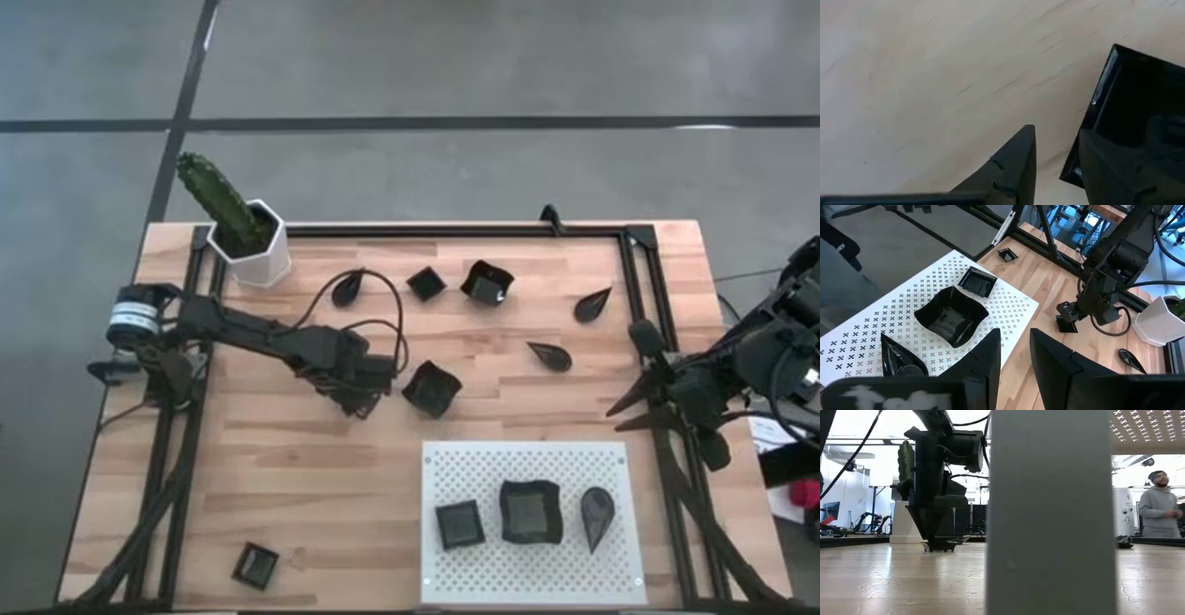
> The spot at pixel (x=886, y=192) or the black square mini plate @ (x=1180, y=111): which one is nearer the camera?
The black square mini plate @ (x=1180, y=111) is nearer the lens.
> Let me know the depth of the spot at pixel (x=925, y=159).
Approximately 15.4 cm.
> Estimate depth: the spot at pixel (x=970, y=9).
Around 12.5 cm.
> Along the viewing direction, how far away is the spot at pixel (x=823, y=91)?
16.2 cm from the camera.
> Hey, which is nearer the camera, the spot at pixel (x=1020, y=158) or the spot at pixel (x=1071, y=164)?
The spot at pixel (x=1020, y=158) sits closer.
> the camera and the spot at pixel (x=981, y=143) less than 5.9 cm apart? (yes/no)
No
